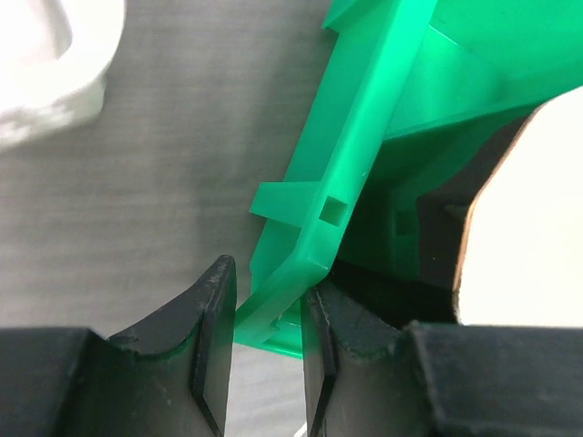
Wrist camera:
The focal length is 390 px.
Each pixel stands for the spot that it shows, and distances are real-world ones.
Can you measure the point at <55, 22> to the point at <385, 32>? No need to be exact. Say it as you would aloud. twelve centimetres
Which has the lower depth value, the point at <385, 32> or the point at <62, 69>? the point at <62, 69>
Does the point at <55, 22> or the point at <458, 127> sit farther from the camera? the point at <55, 22>
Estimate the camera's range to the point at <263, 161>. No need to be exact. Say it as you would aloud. eighteen centimetres
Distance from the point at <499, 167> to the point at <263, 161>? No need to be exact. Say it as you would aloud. eleven centimetres
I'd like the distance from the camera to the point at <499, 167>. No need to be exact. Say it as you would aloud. nine centimetres
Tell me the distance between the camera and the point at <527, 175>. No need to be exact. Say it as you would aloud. nine centimetres
